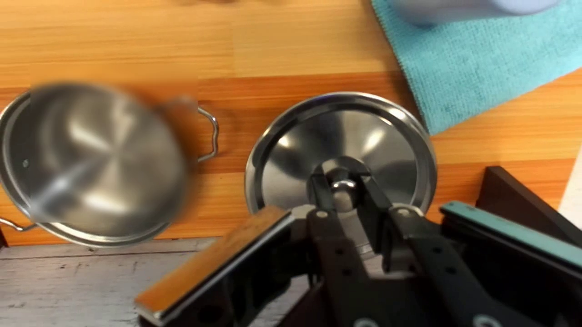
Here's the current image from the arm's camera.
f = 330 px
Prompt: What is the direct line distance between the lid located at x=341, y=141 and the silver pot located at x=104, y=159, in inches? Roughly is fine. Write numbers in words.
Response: Six inches.

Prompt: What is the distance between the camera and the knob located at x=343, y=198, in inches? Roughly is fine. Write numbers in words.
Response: Six inches.

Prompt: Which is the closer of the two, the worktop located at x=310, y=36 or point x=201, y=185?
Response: The worktop located at x=310, y=36.

